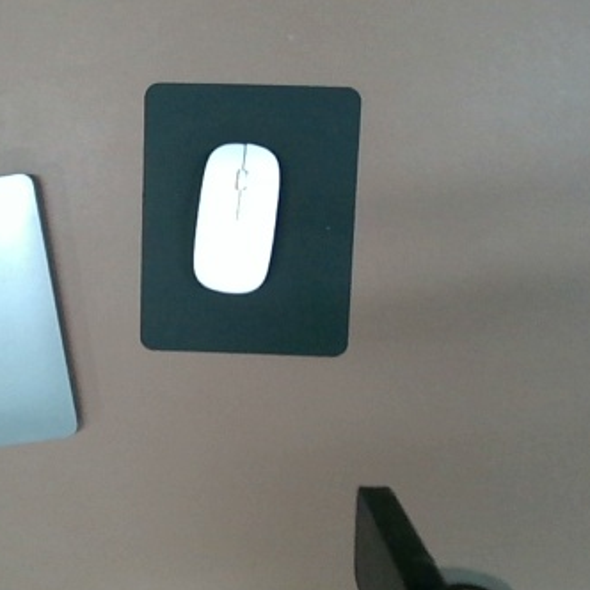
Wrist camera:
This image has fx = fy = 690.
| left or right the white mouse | right |
